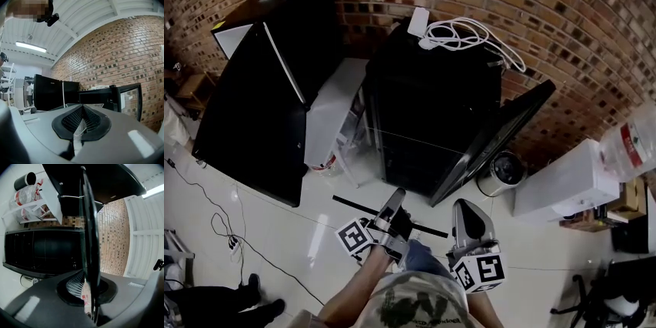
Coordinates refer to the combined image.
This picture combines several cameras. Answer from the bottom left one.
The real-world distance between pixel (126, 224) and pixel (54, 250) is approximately 177 centimetres.
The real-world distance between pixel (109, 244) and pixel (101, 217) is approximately 56 centimetres.
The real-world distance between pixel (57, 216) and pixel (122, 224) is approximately 141 centimetres.
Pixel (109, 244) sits 89 centimetres from the camera.
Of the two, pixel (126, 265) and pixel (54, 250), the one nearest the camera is pixel (54, 250).
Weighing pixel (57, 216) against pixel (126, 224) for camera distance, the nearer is pixel (57, 216).
